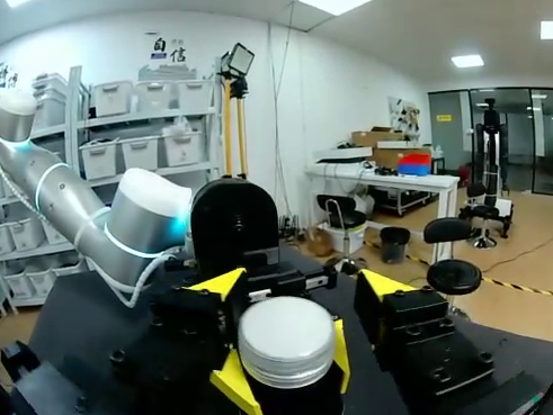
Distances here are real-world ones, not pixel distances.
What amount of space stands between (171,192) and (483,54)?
15.634ft

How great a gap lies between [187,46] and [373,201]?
2.95 meters

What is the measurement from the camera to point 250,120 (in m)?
2.37

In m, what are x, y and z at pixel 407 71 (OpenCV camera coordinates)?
(2.702, -2.874, 3.851)

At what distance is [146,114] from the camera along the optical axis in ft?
4.70

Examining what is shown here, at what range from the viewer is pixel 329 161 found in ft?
7.73

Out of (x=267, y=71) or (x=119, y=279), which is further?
(x=267, y=71)

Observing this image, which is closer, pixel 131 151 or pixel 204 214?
pixel 204 214

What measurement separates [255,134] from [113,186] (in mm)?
1521

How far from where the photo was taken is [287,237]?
268.0cm

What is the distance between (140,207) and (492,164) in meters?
3.14

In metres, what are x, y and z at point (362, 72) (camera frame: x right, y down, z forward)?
(1.319, -2.148, 3.157)

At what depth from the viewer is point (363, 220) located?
1.79m

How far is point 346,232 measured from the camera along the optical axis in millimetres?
1867

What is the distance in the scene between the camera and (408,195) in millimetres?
3017

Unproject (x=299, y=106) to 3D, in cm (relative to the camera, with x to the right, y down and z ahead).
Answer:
(25.1, -120.9, 265.1)

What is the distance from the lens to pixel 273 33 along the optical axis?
7.514 feet

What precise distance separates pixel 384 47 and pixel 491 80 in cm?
309.5

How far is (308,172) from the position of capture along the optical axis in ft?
8.23

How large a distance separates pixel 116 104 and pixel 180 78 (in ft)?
2.88

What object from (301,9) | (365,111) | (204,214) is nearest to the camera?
(204,214)

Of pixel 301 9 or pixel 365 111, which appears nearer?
pixel 301 9

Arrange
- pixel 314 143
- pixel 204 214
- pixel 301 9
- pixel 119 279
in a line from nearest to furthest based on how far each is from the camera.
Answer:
pixel 204 214
pixel 119 279
pixel 301 9
pixel 314 143
